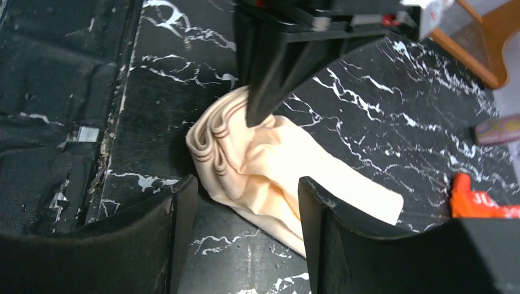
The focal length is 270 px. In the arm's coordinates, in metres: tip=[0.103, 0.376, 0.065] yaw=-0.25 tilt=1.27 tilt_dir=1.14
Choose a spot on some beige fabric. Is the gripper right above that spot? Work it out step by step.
Beige fabric: at (253, 160)
Where the gripper would land: (222, 191)
Error right in the picture ~ 0.018 m
Error up in the picture ~ 0.021 m
Picture right, in the arm's axes = (cos(yaw), sin(yaw)) = (cos(-0.25), sin(-0.25)) = (0.969, -0.247)
Picture up, in the arm's axes = (-sin(yaw), cos(yaw)) = (0.247, 0.969)
Move = error right * picture right + error up * picture up = 0.018 * (0.969, -0.247) + 0.021 * (0.247, 0.969) = (0.023, 0.016) m
Target = tip + move = (0.103, 0.376) + (0.023, 0.016) = (0.126, 0.392) m
Distance to move = sqrt(0.023**2 + 0.016**2) = 0.028 m
Lined up (within 0.02 m)? 0.028 >= 0.02, so no
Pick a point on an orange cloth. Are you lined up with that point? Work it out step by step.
Orange cloth: at (471, 203)
Where the gripper would land: (222, 191)
Error right in the picture ~ 0.376 m
Error up in the picture ~ 0.016 m, after correcting for the viewing angle (in raw pixels, the point is below the landing spot)
Picture right, in the arm's axes = (cos(yaw), sin(yaw)) = (cos(-0.25), sin(-0.25)) = (0.969, -0.247)
Picture up, in the arm's axes = (-sin(yaw), cos(yaw)) = (0.247, 0.969)
Move = error right * picture right + error up * picture up = 0.376 * (0.969, -0.247) + 0.016 * (0.247, 0.969) = (0.368, -0.077) m
Target = tip + move = (0.103, 0.376) + (0.368, -0.077) = (0.471, 0.299) m
Distance to move = sqrt(0.368**2 + (-0.077)**2) = 0.376 m
Lined up (within 0.02 m)? 0.376 >= 0.02, so no
